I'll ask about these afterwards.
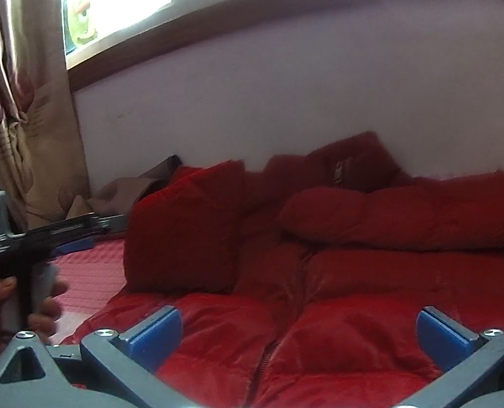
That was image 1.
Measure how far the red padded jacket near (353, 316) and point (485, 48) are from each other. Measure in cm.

About 44.5 centimeters

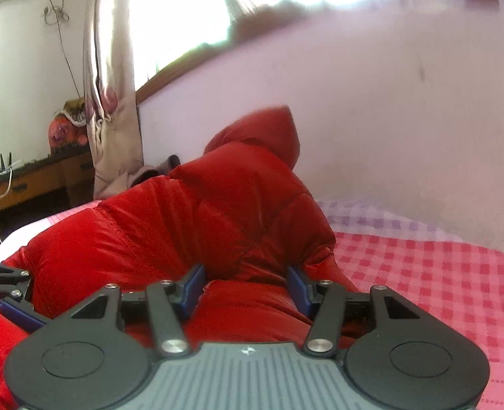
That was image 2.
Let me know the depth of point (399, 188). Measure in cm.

About 31.3 centimeters

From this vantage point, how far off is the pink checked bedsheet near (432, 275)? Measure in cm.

About 23.1 centimeters

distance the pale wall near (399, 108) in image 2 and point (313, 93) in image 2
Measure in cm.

About 14.4 centimeters

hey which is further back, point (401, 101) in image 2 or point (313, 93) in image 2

Point (313, 93) in image 2

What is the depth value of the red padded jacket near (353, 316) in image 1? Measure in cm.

About 26.6 centimeters

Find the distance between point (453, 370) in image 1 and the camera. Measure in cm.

About 6.2 centimeters

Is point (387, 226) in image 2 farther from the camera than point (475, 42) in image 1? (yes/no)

No

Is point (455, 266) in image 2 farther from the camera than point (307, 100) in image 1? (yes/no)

No

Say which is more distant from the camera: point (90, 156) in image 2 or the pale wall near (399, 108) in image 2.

Point (90, 156) in image 2

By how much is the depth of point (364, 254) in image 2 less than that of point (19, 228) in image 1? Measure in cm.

56.7 centimeters

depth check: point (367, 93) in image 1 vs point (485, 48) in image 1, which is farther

Point (367, 93) in image 1

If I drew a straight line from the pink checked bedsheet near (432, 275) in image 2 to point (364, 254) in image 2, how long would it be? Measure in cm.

About 10.1 centimeters

